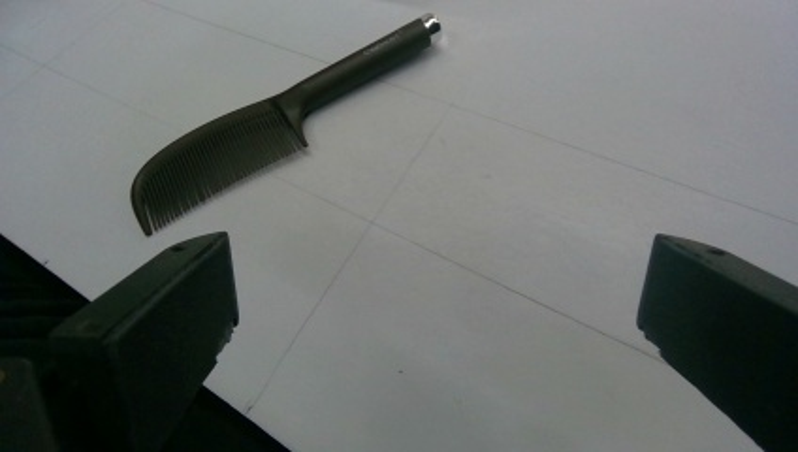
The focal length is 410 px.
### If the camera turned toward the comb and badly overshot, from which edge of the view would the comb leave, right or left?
right

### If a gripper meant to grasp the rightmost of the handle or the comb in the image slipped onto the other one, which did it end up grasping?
the comb

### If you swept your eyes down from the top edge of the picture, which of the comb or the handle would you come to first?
the handle

